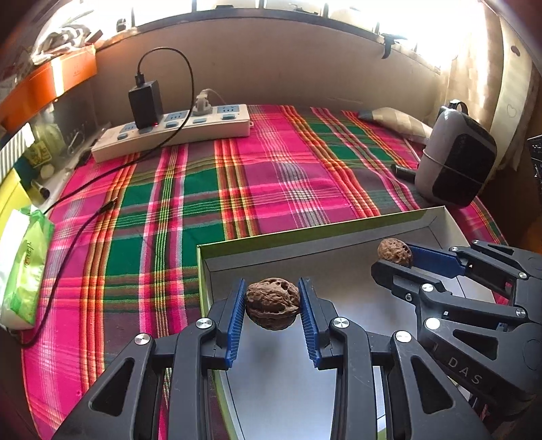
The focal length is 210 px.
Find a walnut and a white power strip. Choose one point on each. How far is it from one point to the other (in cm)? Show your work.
Walnut: pixel (271, 306), depth ≈ 9.6 cm
White power strip: pixel (228, 121), depth ≈ 24.9 cm
Difference across the image ≈ 19.2 cm
Depth difference = 24.9 - 9.6 = 15.3 cm
Straight-line distance = √(difference across the image² + depth difference²) = √(19.2² + 15.3²) = 24.6 cm
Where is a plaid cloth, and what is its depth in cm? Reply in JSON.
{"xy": [309, 167], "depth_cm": 23.4}
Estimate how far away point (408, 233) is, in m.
0.183
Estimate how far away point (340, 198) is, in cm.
20.8
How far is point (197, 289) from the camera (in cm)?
13.9
